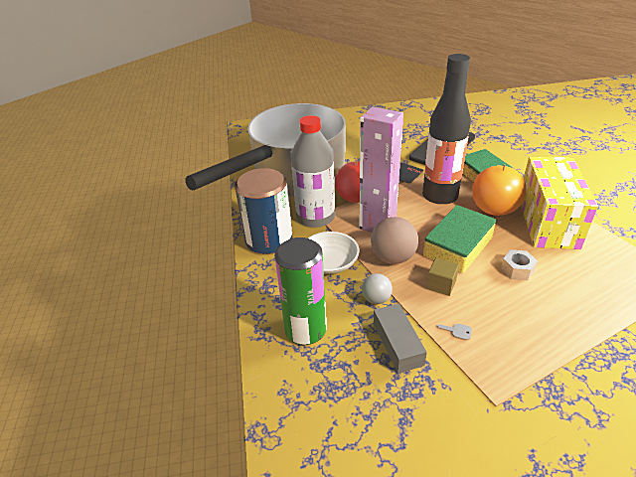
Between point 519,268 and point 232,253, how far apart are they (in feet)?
5.27

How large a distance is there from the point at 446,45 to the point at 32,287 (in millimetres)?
3015

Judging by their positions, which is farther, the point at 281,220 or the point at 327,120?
the point at 327,120

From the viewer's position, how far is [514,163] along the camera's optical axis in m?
0.90

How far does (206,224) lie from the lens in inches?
90.70

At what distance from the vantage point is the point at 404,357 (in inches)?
21.78

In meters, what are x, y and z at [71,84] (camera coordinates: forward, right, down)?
(3.726, -1.871, -1.163)

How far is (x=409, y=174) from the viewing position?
2.903 feet

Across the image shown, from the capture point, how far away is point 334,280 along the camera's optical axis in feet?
2.26

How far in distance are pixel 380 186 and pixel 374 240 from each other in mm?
81

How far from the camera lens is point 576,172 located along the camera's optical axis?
72.6cm

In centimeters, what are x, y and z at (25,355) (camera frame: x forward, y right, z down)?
(175.6, -104.5, 41.7)

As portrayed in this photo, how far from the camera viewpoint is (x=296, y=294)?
0.54 metres

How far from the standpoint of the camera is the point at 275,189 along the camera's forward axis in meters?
0.68

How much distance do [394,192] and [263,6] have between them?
4.42m

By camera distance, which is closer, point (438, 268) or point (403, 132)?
point (438, 268)

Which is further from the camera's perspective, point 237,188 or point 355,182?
point 355,182
